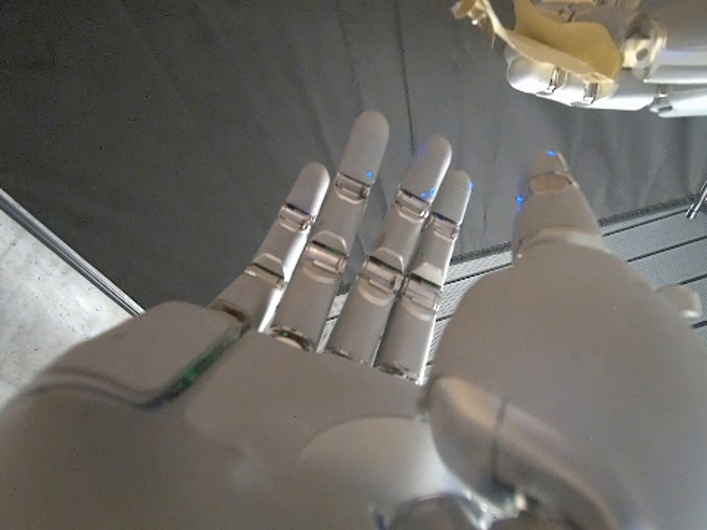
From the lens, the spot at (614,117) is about 0.69 m away.
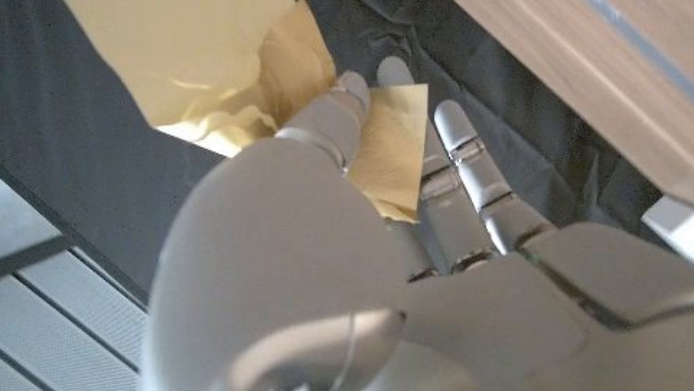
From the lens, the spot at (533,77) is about 0.49 m away.
